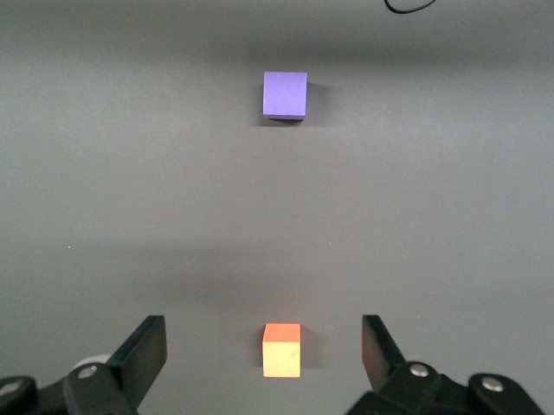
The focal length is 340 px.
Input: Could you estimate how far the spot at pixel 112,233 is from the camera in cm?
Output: 58.7 cm
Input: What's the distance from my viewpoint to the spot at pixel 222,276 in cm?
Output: 58.6 cm
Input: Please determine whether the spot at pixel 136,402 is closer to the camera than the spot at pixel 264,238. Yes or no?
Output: yes
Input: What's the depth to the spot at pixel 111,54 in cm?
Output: 54.0 cm
